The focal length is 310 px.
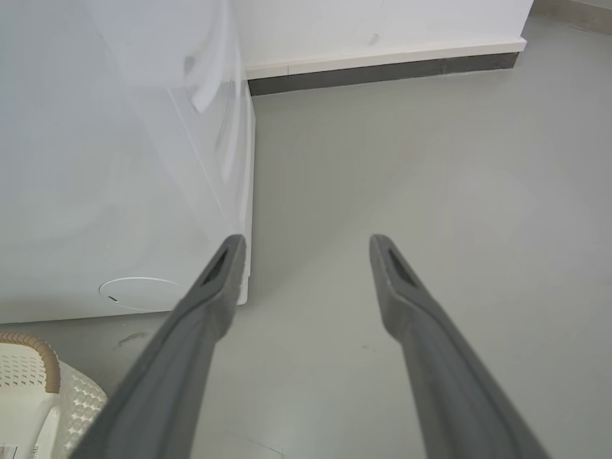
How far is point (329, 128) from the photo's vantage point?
73.0cm

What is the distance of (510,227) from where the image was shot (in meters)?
0.535

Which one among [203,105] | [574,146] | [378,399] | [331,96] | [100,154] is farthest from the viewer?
[331,96]

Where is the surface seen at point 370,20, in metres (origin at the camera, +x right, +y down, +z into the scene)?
(0.147, -0.475, 0.705)

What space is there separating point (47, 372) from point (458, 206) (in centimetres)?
62.0

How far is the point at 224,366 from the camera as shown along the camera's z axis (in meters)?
0.437

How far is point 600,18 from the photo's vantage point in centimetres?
89.0

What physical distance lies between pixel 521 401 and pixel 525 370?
0.042 metres

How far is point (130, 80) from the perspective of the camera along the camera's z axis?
185 mm

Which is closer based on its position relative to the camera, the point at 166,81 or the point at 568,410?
the point at 166,81

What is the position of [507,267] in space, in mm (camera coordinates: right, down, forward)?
(315, 59, 493)

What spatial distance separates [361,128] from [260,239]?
0.362 metres

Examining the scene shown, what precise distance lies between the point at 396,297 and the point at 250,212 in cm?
48.6

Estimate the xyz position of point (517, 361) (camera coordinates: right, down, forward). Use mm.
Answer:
(279, 174, 412)

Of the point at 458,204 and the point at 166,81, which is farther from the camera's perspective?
the point at 458,204

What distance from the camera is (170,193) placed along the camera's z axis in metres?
0.255

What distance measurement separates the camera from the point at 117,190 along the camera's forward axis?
0.811 feet

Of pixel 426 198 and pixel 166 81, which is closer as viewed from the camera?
pixel 166 81

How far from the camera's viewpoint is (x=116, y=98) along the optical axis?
185 millimetres

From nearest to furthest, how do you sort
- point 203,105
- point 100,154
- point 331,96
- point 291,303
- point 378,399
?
point 100,154 → point 203,105 → point 378,399 → point 291,303 → point 331,96

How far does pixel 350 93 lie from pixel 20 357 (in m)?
0.809

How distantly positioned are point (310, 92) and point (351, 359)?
26.37 inches

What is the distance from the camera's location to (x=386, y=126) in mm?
718
